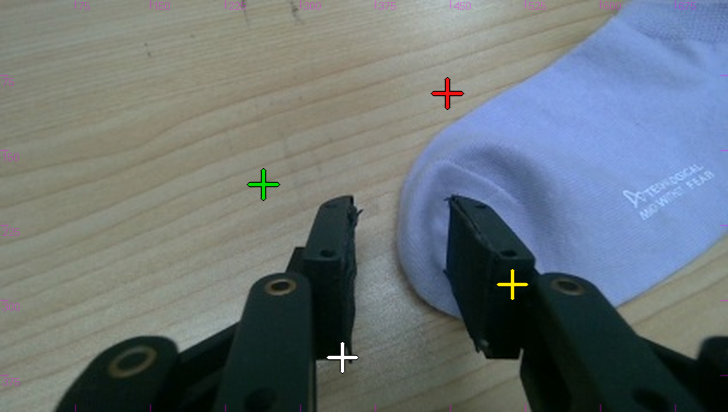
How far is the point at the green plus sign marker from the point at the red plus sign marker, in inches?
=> ~3.1 inches
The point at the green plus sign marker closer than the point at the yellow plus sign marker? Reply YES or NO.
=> NO
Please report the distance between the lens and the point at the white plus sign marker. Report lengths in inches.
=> ~3.0 inches
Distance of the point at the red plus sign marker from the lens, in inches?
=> ~5.7 inches
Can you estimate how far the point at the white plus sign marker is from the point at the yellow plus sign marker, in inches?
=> ~1.5 inches
